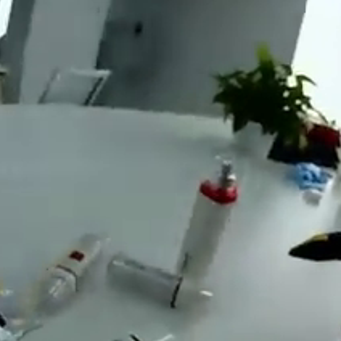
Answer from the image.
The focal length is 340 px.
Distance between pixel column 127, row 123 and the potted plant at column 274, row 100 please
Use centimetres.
About 51.6 cm

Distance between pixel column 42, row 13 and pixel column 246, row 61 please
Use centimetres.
About 168.7 cm

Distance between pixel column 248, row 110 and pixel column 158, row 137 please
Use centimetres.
About 30.9 cm

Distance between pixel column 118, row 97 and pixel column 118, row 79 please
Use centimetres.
About 19.5 cm

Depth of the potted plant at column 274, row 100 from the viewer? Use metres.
About 1.086 m

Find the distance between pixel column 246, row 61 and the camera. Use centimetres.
About 263.0 cm

